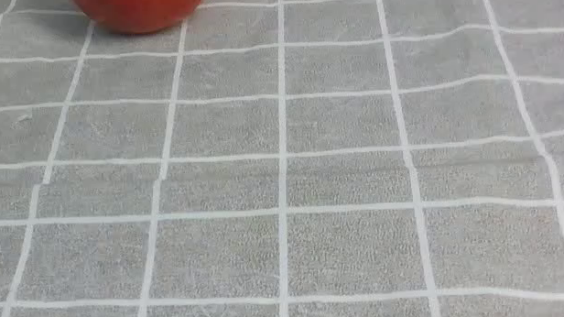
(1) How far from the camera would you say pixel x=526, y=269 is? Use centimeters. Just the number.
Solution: 28.4
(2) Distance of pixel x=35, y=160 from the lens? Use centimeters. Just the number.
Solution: 33.8
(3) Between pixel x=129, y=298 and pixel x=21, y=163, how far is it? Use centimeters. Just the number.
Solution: 9.3
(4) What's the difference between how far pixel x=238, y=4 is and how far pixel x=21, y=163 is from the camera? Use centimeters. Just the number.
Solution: 8.9
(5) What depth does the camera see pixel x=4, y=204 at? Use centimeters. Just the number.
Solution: 31.9
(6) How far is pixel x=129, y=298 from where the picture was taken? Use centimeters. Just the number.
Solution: 28.0
